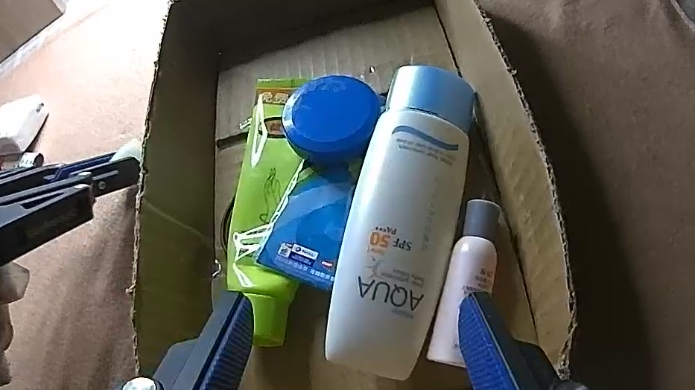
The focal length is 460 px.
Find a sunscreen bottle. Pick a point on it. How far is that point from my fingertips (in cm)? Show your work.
Where the fingertips would meet: pixel (358, 311), depth ≈ 12.9 cm
Sunscreen bottle: pixel (403, 216), depth ≈ 18.6 cm
Ahead = object depth - fingertip depth = 18.6 - 12.9 = 5.7 cm
Right of the fingertips ≈ 1.9 cm
Down from the fingertips ≈ -2.4 cm
Straight-line distance = √(ahead² + right² + down²) = √(5.7² + 1.9² + (-2.4)²) = 6.5 cm
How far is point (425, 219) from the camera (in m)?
0.187
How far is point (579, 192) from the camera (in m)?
0.206
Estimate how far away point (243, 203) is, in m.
0.228
